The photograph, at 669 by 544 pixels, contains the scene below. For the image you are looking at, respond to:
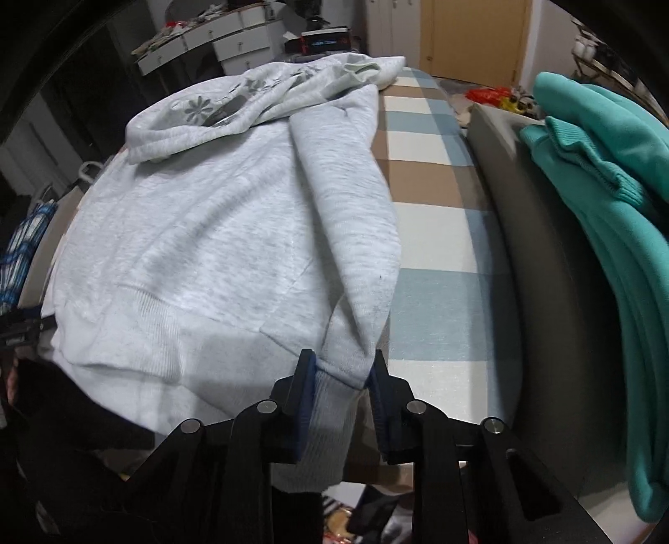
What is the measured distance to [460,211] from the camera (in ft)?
0.62

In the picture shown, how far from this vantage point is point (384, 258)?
0.13 metres

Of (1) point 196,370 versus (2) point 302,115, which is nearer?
(1) point 196,370

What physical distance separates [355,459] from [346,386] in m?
0.05

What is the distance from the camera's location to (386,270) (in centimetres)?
12.9

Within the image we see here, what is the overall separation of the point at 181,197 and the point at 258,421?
9.69 inches

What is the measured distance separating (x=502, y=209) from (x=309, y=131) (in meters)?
0.18

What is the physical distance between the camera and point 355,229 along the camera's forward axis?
0.14m

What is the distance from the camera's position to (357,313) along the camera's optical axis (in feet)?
0.39

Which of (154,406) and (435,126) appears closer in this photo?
(154,406)

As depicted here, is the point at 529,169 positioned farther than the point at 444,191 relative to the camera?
No

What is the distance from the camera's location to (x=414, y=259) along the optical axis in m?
0.17

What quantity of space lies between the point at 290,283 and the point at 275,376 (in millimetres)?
59

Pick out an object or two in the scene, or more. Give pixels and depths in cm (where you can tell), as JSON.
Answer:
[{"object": "teal garment", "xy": [606, 218]}, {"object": "grey sweatshirt", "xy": [200, 234], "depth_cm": 17.5}, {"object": "checked tablecloth", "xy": [435, 234], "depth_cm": 17.9}, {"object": "sleeve", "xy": [346, 234], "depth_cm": 13.9}]

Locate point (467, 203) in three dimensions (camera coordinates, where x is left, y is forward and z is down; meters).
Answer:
(-0.107, 0.192, -0.074)

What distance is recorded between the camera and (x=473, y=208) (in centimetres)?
19.0

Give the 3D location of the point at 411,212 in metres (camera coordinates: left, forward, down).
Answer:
(-0.054, 0.190, -0.060)

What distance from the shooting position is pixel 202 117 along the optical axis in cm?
24.2
